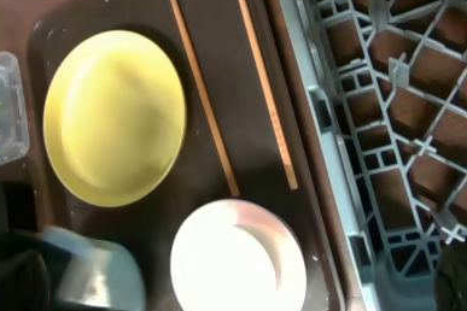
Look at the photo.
<question>Does the end effector need a leftward or rightward shift to align with the large dark brown serving tray at (124, 4)? Use a full sentence.</question>
<answer>To bring the tool in line with the large dark brown serving tray at (124, 4), nudge it left.</answer>
<question>how far forward along the approach axis is the large dark brown serving tray at (124, 4) relative to the finger tips
A rough figure will do. Use a full sentence.</question>
<answer>The forward offset of the large dark brown serving tray at (124, 4) from the gripper's fingertips along the gripper's pointing direction is 38 centimeters.</answer>
